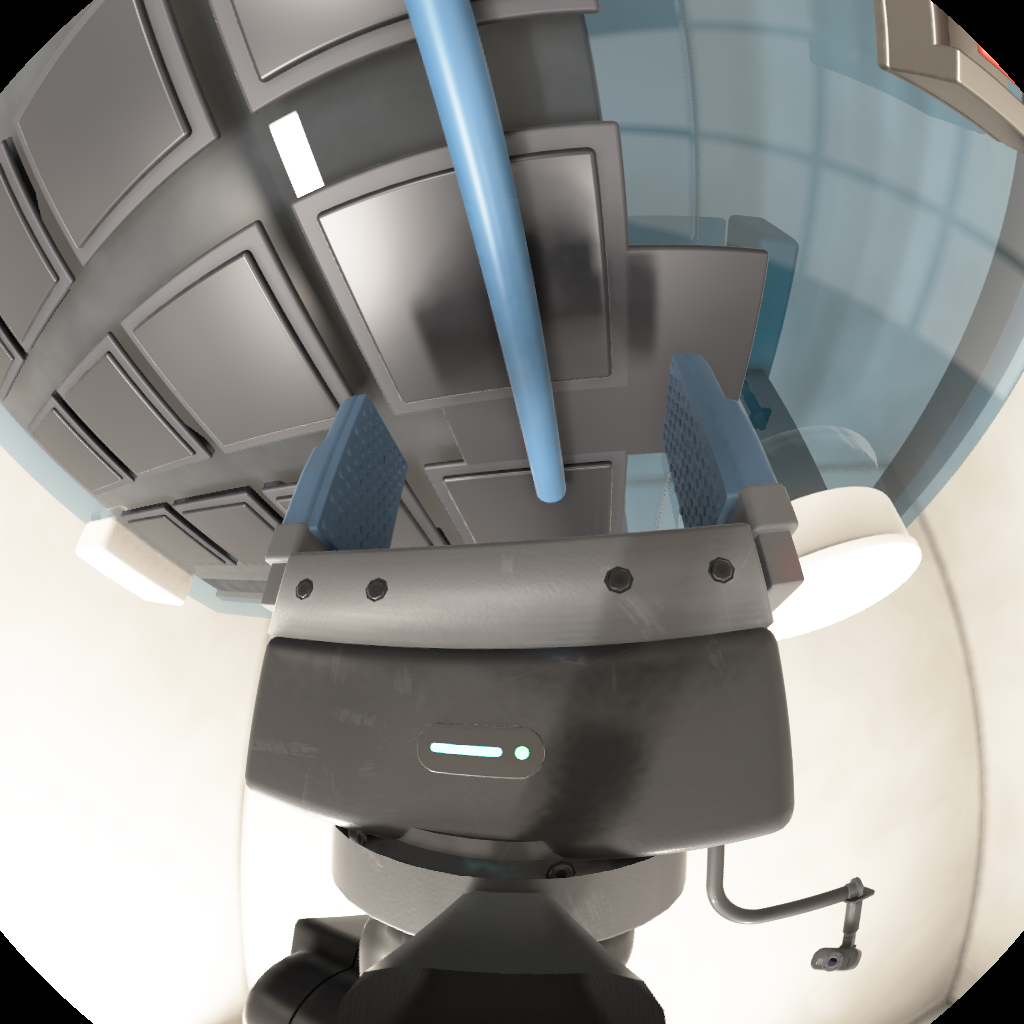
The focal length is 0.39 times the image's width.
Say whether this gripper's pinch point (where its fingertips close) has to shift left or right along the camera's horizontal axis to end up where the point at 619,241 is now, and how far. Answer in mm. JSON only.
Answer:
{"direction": "right", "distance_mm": 32}

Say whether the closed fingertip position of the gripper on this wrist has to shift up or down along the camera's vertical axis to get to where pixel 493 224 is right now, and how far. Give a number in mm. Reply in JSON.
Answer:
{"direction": "up", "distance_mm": 50}

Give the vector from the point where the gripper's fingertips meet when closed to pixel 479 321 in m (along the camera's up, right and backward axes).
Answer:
(0.038, -0.015, -0.008)

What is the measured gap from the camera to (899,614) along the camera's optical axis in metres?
0.892

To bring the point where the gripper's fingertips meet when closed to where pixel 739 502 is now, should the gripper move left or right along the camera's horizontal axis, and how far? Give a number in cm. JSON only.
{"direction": "right", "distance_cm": 4.4}

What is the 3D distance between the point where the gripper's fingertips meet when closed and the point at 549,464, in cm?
5.9

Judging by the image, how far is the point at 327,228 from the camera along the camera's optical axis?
0.329 ft

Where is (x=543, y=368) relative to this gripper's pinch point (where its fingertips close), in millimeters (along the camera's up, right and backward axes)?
(21, 8, -14)

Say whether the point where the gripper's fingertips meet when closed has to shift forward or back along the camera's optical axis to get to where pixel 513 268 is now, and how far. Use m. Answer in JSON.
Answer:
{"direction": "back", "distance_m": 0.021}

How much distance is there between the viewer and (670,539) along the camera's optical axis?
0.065m

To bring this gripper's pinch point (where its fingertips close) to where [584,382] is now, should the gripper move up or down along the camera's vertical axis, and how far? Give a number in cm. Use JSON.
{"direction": "up", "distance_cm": 2.3}

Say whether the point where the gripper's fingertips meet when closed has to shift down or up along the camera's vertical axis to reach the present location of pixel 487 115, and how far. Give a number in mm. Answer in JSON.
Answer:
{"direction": "up", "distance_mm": 70}

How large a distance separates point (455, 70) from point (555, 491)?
181mm

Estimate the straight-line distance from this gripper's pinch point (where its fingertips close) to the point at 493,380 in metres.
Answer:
0.040

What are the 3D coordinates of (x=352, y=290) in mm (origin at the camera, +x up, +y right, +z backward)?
(81, -58, -122)

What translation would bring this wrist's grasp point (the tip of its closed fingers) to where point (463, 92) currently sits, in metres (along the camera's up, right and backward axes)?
(0.073, -0.015, 0.068)

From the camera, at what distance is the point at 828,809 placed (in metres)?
0.656

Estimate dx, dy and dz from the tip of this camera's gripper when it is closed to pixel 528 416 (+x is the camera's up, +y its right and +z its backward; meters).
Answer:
(0.006, 0.003, -0.032)
